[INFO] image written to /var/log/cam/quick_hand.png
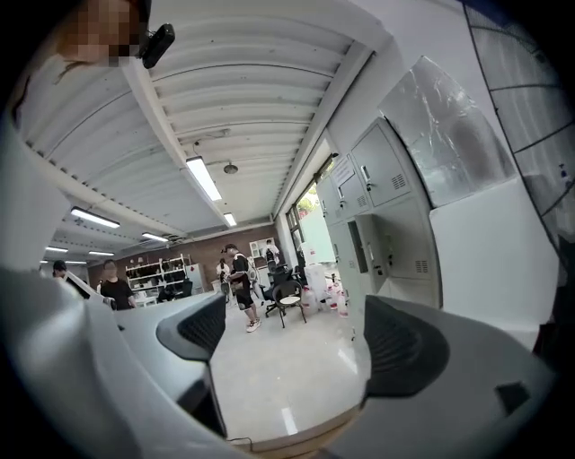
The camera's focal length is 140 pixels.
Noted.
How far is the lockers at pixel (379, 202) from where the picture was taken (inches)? It's 28.3 inches away.
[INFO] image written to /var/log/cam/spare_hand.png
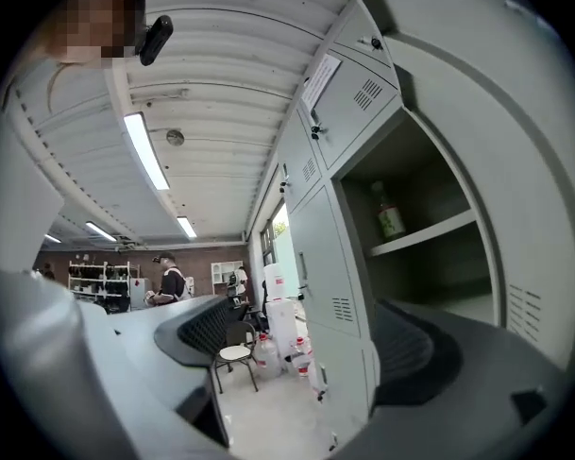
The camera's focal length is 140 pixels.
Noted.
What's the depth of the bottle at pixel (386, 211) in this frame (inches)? Looks like 14.3 inches.
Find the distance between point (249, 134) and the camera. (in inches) The camera is 64.8 inches from point (249, 134).
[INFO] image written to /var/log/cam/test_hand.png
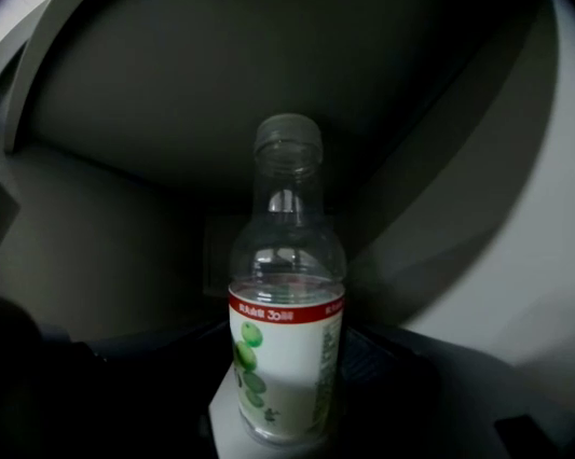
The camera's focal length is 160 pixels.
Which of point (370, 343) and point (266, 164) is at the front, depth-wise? Point (370, 343) is nearer.
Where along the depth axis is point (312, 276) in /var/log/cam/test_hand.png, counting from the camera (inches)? Maybe 2.6 inches.
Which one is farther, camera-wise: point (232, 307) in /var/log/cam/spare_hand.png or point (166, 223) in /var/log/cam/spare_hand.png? The farther one is point (166, 223) in /var/log/cam/spare_hand.png.
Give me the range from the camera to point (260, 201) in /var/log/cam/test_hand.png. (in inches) Approximately 3.3 inches.
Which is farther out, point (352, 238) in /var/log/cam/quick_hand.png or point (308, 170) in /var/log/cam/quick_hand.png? Point (308, 170) in /var/log/cam/quick_hand.png is more distant.
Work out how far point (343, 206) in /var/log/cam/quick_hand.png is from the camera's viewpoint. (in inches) Its depth is about 40.9 inches.
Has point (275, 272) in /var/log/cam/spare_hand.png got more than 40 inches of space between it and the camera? Yes.
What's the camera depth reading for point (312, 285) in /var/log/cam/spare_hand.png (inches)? Estimated at 18.6 inches.
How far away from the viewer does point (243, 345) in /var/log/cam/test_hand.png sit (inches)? About 2.4 inches.
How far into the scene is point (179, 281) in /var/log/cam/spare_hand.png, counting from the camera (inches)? Depth: 56.9 inches.
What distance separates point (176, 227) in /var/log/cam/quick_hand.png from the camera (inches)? Point (176, 227) in /var/log/cam/quick_hand.png sits about 151.5 inches away.
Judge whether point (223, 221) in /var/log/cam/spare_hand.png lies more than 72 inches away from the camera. Yes.
